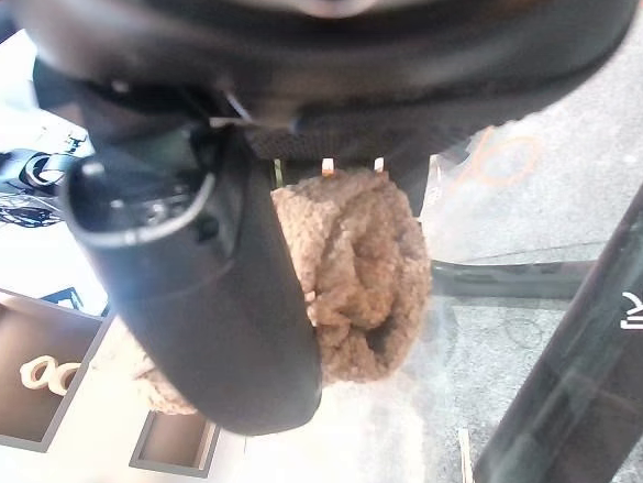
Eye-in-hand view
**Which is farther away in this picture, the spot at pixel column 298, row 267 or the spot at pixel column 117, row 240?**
the spot at pixel column 298, row 267

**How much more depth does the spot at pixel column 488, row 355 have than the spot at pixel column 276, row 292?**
roughly 543 mm

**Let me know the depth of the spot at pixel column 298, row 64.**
roughly 46 mm

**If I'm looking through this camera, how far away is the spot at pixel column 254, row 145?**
roughly 63 mm

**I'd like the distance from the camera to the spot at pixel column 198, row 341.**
roughly 63 mm

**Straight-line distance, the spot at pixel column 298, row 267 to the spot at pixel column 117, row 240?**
roughly 38 mm

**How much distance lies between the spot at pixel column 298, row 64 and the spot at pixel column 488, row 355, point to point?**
roughly 686 mm

